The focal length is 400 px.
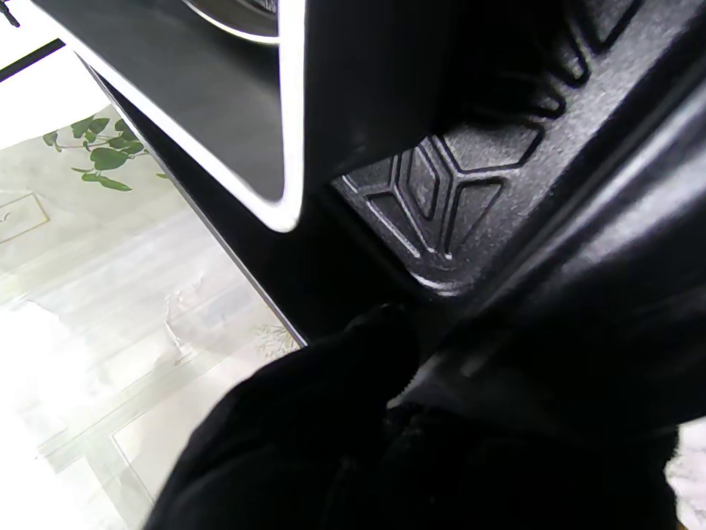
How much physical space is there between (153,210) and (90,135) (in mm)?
265

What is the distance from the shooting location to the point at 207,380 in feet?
2.21

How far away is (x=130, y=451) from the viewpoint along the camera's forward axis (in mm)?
616

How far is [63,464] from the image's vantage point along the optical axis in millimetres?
604

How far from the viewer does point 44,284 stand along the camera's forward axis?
74.2 centimetres

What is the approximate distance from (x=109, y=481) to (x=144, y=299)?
0.944ft

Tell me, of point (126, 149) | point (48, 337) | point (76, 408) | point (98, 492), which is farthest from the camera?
point (126, 149)

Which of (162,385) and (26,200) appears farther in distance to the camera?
(26,200)

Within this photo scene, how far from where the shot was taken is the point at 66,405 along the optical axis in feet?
2.10

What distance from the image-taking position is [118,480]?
59.9 centimetres

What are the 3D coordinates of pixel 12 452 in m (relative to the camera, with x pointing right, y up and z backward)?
(-0.499, -0.275, -0.609)

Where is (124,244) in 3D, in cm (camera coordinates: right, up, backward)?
(-42.5, 3.8, -78.7)

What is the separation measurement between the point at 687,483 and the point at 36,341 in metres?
0.93

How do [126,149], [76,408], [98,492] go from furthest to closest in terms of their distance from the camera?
1. [126,149]
2. [76,408]
3. [98,492]

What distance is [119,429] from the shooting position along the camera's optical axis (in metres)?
0.63

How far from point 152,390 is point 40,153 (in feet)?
1.96

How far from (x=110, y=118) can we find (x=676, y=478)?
3.871ft

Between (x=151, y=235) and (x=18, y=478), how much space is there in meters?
0.43

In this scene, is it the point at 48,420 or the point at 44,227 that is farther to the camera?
the point at 44,227

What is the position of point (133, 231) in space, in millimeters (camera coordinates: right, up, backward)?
(-415, 63, -800)

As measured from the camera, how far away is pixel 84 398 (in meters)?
0.65

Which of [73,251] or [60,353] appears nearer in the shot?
[60,353]

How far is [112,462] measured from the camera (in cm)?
60.7
